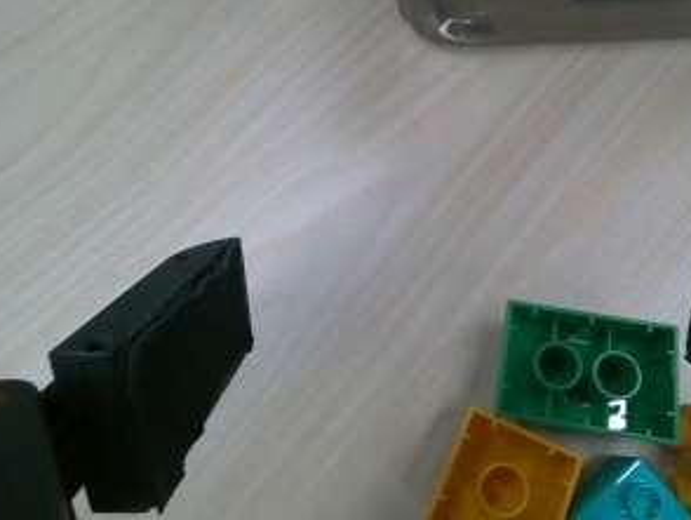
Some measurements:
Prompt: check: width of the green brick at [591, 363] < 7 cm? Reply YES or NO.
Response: YES

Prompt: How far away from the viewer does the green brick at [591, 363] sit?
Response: 13.9 cm

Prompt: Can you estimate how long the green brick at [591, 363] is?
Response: 4.7 cm

